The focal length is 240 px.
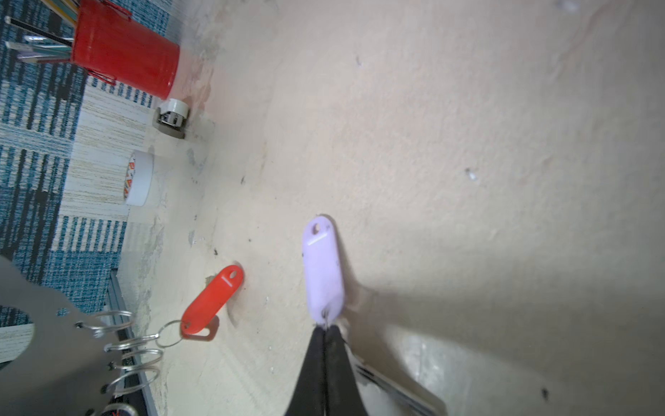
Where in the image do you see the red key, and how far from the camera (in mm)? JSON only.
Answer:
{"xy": [212, 299], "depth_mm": 163}

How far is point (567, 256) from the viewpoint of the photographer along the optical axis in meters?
0.069

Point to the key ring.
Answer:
(133, 343)

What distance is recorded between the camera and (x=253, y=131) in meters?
0.191

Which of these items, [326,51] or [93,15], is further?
[93,15]

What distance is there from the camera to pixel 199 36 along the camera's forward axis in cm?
32.6

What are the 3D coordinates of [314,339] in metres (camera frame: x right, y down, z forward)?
(-0.006, 0.043, 0.085)

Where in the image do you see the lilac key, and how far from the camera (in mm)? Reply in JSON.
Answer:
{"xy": [322, 267], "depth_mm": 119}

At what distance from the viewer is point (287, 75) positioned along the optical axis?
16.8 cm

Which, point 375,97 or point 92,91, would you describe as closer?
point 375,97

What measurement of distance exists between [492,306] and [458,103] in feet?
0.220

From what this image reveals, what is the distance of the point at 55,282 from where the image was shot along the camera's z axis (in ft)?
1.613

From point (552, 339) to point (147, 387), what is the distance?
0.389 meters

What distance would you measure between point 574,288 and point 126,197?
0.548 meters

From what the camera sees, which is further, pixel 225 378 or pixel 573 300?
pixel 225 378

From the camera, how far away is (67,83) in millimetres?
448

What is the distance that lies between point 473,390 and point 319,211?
0.091m

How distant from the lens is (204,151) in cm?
25.7

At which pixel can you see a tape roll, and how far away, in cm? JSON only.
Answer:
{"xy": [138, 179], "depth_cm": 38.9}

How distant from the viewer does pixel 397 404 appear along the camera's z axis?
0.093m

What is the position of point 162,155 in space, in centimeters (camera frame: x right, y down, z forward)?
(-27.3, -7.8, 37.5)
